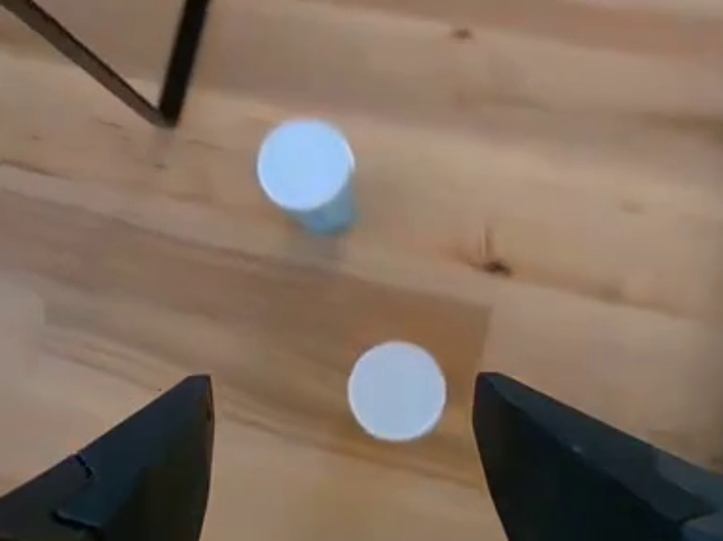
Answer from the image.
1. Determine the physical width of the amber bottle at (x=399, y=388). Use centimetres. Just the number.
2.6
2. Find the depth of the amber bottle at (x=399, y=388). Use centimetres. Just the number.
16.5
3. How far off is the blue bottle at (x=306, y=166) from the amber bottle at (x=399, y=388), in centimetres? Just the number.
6.6
